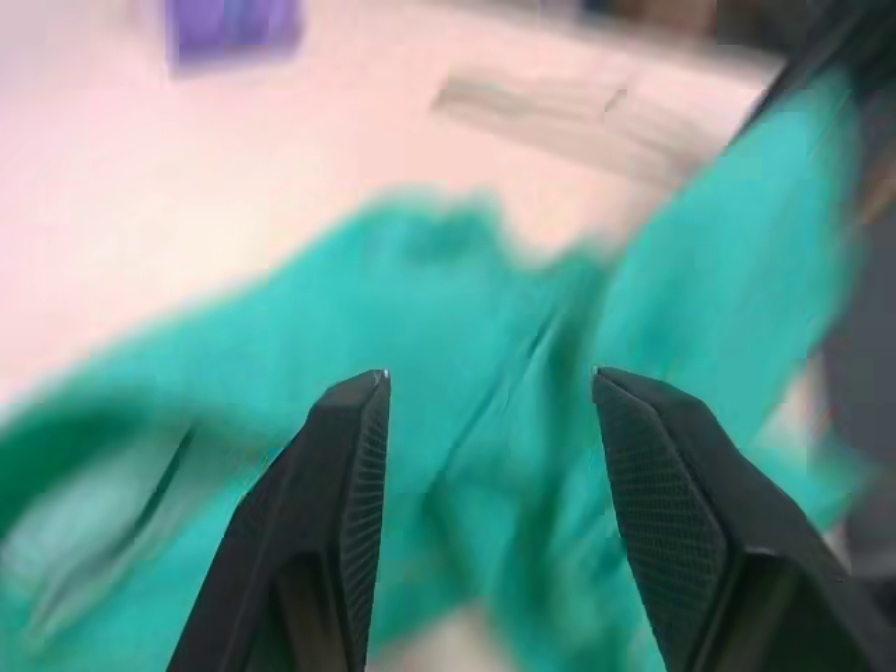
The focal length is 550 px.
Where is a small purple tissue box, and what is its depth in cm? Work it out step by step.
Pixel: (210, 28)
Edge pixels: (171, 31), (300, 31)
Size in the image = 300 - 171 = 129 px
Physical size ≈ 10.2 cm
Distance = focal length * physical size / size in the image = 550 * 10.2 / 129 = 43.5 cm
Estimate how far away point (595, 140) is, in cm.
41.2
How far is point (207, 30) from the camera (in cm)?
43.7
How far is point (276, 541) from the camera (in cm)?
6.1
